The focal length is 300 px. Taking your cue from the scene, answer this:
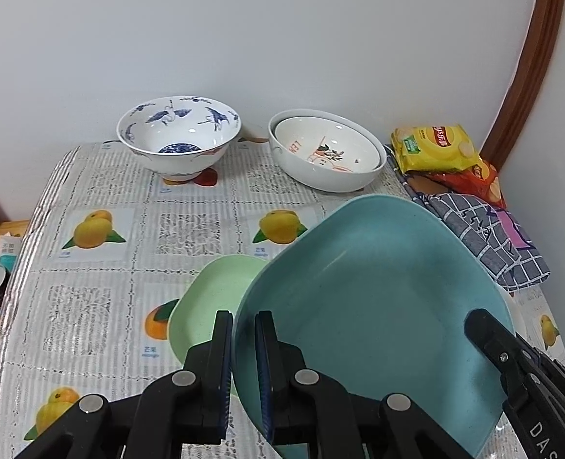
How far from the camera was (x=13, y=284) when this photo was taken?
25.3 centimetres

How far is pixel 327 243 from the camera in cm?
14.4

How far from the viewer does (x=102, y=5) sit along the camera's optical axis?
30.3 centimetres

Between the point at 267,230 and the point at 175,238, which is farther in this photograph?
the point at 267,230

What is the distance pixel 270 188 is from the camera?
1.479 feet

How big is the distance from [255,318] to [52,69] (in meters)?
0.540

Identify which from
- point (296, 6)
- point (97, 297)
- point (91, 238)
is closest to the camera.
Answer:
point (97, 297)

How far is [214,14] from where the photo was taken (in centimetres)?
37.4

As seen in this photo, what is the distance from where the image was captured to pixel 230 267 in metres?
0.311

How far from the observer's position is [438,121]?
602 mm

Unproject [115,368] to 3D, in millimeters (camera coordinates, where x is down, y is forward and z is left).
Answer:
(134, 232, 157)

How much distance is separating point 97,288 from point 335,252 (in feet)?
0.895

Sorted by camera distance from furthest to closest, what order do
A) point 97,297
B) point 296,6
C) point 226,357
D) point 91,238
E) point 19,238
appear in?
point 19,238, point 296,6, point 91,238, point 97,297, point 226,357

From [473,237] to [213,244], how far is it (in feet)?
1.246

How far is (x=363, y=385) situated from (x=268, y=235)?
27.0cm

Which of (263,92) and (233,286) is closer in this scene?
(233,286)

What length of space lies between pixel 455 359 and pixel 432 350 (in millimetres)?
17

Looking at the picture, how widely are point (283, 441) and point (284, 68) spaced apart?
1.719 ft

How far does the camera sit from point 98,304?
0.890 feet

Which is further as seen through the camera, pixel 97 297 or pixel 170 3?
pixel 170 3

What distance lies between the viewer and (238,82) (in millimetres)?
469

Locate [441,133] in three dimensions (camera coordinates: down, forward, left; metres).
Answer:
(-0.192, 0.521, -0.324)

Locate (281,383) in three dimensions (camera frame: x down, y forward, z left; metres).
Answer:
(0.041, 0.073, -0.001)
